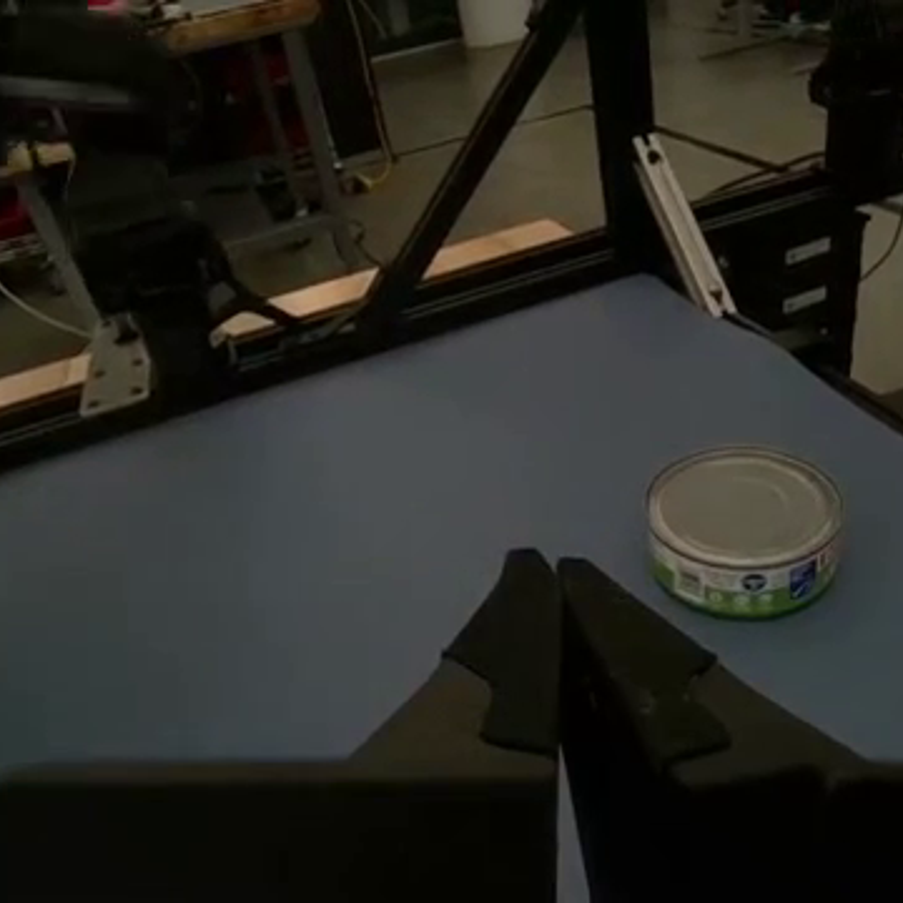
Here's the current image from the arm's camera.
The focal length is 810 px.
- object width the green-sided tin near (743, 502) (m): 0.077
- sensor-to-green-sided tin near (743, 502) distance (m): 0.359
